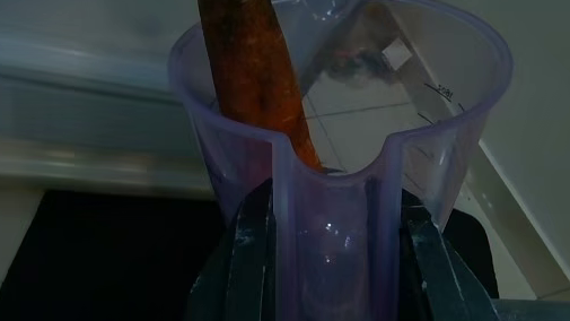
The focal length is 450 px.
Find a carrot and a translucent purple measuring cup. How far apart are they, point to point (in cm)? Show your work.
Carrot: pixel (246, 24), depth: about 13.1 cm
Translucent purple measuring cup: pixel (342, 206), depth: about 9.3 cm
Difference in the image plane: about 5.3 cm
Depth difference = 13.1 - 9.3 = 3.8 cm
Distance = sqrt(difference in the image plane^2 + depth difference^2) = sqrt(5.3^2 + 3.8^2) = 6.5 cm
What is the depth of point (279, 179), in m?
0.095
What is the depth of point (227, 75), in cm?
13.6
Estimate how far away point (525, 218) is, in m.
0.941
